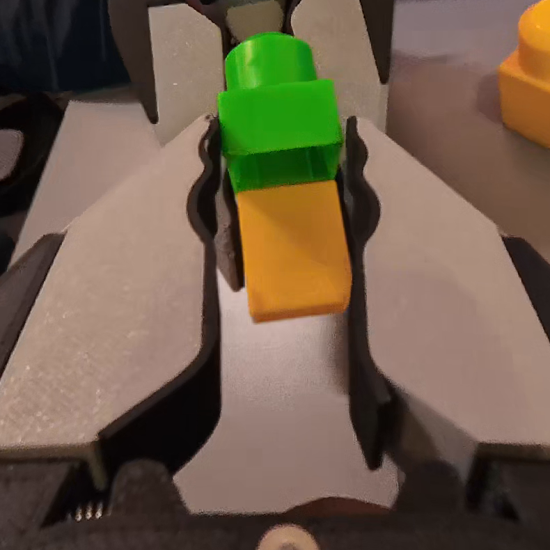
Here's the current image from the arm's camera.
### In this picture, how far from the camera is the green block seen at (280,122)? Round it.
14cm

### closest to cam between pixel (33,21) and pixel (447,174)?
pixel (447,174)

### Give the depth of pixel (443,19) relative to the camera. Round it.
27cm

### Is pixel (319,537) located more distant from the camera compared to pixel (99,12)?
no

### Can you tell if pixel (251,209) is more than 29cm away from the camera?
no

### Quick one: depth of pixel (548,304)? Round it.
8cm

